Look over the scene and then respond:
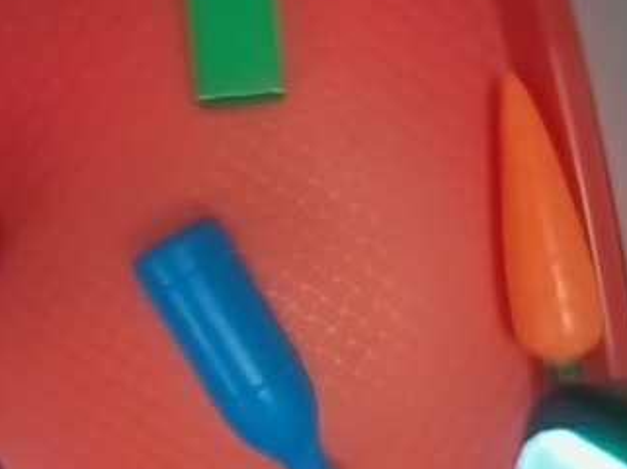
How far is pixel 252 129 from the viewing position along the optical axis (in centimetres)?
22.1

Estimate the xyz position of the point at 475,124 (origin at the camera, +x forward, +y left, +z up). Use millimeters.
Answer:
(226, -56, 38)

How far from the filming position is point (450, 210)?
22.7 centimetres

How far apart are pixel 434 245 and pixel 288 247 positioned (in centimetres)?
5.1

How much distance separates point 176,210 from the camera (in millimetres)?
221

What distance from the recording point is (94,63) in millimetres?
217

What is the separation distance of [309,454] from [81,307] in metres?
0.09

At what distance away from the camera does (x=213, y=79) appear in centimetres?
20.7

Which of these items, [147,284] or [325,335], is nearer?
[147,284]

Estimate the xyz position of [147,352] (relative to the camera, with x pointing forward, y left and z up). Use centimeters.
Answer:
(22.2, 5.8, -4.1)

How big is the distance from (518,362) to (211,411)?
0.11 m

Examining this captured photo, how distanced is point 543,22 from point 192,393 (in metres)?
0.17

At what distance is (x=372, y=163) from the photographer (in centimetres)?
22.4

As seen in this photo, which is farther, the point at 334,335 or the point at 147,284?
the point at 334,335

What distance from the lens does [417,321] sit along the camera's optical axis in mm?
228

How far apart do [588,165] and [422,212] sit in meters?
0.06

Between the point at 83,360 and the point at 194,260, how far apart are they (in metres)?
0.07

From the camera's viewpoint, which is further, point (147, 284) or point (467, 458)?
point (467, 458)

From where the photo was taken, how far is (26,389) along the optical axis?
22.0cm

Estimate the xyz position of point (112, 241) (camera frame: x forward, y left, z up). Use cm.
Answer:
(22.0, 6.9, -0.2)

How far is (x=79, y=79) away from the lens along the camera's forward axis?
0.712 ft
